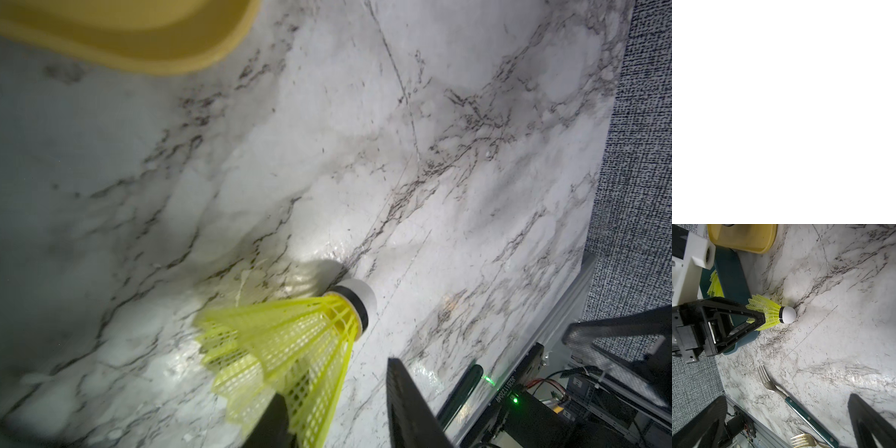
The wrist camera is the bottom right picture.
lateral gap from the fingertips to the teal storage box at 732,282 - 12 cm to the left.
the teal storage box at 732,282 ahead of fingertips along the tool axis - 22 cm.
